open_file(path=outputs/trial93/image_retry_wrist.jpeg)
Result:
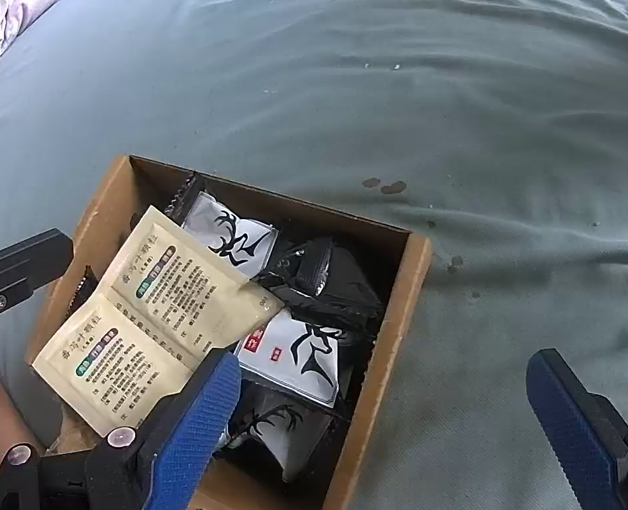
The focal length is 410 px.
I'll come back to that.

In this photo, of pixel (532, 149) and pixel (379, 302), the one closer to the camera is pixel (379, 302).
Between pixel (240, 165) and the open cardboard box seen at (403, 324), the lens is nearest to the open cardboard box seen at (403, 324).
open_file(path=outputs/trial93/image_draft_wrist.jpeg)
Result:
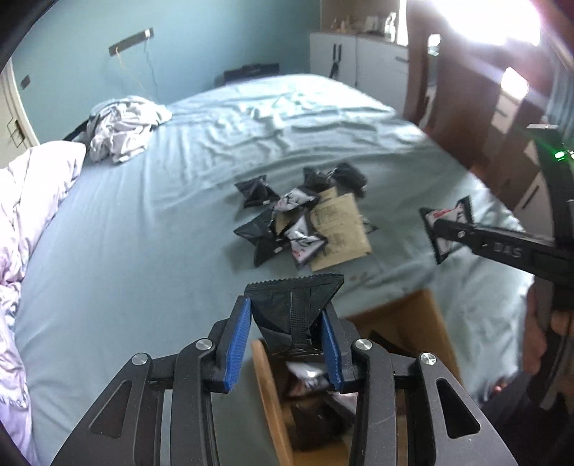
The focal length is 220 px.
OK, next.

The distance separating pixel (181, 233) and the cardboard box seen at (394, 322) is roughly 31.8 centimetres.
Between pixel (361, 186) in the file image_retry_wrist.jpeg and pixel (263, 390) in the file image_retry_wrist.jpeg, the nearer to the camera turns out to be pixel (263, 390) in the file image_retry_wrist.jpeg.
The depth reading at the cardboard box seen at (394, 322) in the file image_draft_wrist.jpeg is 22.8 centimetres.
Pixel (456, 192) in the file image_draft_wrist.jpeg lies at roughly 34.9 centimetres from the camera.
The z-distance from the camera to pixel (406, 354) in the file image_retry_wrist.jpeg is 21.0 centimetres.
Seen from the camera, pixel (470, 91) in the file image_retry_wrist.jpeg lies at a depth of 26.8 centimetres.
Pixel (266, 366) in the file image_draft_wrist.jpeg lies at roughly 15.5 centimetres from the camera.
